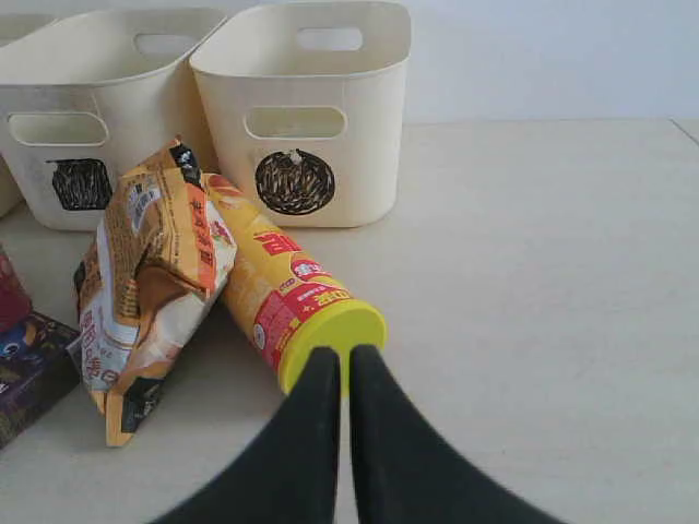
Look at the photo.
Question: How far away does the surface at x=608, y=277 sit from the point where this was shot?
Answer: Close to 16.1 in.

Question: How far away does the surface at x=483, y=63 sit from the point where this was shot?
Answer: Close to 24.6 in.

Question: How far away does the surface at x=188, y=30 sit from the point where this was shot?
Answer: Close to 23.8 in.

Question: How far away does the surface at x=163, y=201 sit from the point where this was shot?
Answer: Close to 12.5 in.

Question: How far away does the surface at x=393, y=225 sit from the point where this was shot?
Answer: Close to 19.1 in.

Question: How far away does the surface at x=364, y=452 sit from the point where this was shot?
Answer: Close to 3.3 in.

